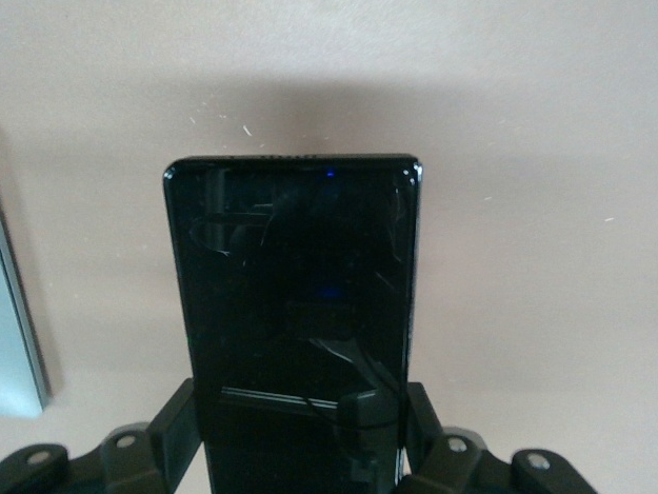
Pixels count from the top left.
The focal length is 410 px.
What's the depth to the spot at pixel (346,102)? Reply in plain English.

It's roughly 20.9 cm from the lens.

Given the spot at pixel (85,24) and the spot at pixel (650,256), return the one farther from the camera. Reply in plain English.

The more distant is the spot at pixel (650,256).

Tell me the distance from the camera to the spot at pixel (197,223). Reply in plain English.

I'd estimate 11.6 cm.

